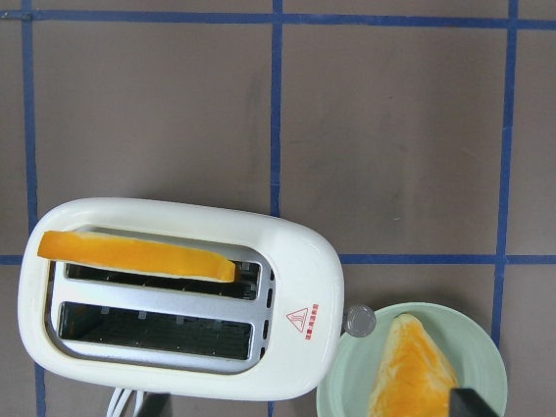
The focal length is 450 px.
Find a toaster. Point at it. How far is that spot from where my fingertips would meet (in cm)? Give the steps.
Where the fingertips would meet: at (308, 403), depth: about 16.0 cm
Toaster: at (255, 338), depth: about 31.1 cm
Ahead = object depth - fingertip depth = 31.1 - 16.0 = 15.1 cm
Right of the fingertips: about -2.6 cm
Down from the fingertips: about 1.2 cm
Straight-line distance = sqrt(ahead^2 + right^2 + down^2) = sqrt(15.1^2 + (-2.6)^2 + 1.2^2) = 15.4 cm
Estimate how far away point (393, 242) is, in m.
0.47
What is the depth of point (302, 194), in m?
0.47
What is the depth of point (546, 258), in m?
0.48
